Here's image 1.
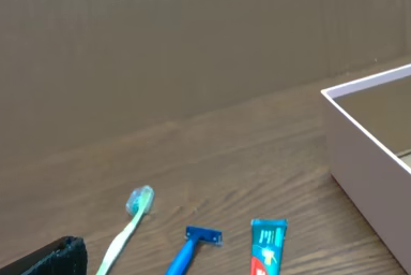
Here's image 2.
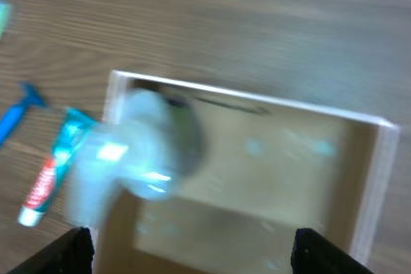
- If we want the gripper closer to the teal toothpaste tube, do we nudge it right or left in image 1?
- Right.
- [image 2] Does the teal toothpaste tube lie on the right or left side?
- Left.
